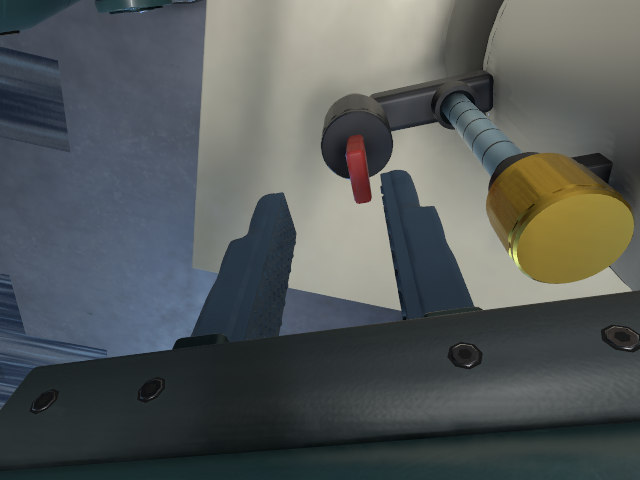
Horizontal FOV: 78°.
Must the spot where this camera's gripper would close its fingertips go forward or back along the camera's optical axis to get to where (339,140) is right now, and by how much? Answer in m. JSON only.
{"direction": "forward", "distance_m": 0.049}

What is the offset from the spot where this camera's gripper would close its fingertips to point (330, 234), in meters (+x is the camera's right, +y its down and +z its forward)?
(0.005, 0.008, 0.257)

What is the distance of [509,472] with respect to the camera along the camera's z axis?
0.04m

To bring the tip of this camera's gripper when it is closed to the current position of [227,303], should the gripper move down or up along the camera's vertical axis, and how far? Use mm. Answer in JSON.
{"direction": "down", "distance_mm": 30}

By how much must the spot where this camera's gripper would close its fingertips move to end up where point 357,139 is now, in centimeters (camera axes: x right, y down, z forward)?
(1.1, -3.4, 3.4)

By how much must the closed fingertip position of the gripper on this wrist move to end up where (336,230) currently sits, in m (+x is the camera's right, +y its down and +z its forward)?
(0.011, 0.004, 0.254)

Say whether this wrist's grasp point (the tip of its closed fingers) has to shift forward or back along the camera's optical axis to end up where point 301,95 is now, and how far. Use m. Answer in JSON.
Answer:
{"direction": "forward", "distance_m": 0.181}

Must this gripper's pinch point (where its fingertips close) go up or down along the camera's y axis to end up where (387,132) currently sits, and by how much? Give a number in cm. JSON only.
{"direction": "up", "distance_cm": 4.0}

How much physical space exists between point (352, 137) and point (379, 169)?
0.084 ft

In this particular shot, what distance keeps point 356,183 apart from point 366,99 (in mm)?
66

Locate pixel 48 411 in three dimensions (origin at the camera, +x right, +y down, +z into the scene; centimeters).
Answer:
(-4.6, 2.9, 6.7)

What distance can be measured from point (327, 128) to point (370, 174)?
0.03 metres

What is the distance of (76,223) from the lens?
136.4 centimetres

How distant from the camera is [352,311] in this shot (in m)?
1.53

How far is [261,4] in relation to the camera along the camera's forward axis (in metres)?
0.30

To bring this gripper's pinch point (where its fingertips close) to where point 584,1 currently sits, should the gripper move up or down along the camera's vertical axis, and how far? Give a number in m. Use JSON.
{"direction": "up", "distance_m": 0.076}

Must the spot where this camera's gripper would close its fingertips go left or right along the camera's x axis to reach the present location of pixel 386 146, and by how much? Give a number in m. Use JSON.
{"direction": "right", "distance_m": 0.028}

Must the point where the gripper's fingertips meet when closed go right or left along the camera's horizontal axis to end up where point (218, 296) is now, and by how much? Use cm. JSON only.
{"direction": "left", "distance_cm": 3.3}

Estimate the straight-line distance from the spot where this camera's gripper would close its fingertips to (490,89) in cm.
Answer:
13.6

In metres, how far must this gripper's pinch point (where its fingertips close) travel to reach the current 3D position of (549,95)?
0.10
